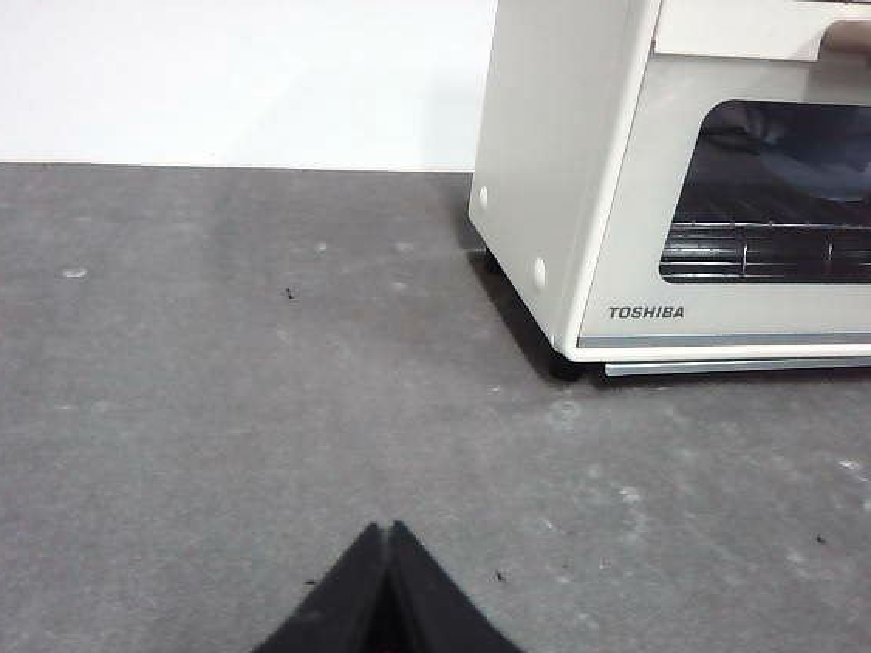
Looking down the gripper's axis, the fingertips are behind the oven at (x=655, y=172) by 22.6 cm.
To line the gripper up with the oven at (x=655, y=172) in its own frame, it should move 12.0 cm right and 4.4 cm up.
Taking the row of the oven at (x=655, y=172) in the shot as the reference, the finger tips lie below it.
